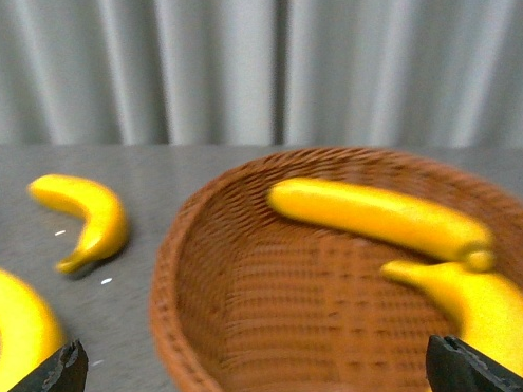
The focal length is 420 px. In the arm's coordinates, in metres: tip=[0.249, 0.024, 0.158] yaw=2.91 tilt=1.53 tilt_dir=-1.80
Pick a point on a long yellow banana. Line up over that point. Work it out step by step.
Long yellow banana: at (497, 318)
Where the gripper would land: below the image
Error right in the image ≈ 0.143 m
Error up in the image ≈ 0.104 m
Image right, in the arm's axes = (cos(yaw), sin(yaw)) = (cos(2.91), sin(2.91)) = (-0.973, 0.230)
Image up, in the arm's axes = (-sin(yaw), cos(yaw)) = (-0.230, -0.973)
Move = error right × image right + error up × image up = 0.143 × (-0.973, 0.230) + 0.104 × (-0.230, -0.973) = (-0.163, -0.068) m
Target = tip + move = (0.249, 0.024) + (-0.163, -0.068) = (0.086, -0.044) m
Distance to move = √((-0.163)² + (-0.068)²) = 0.177 m
Lined up already (within 0.02 m)? 0.177 ≥ 0.02, so no
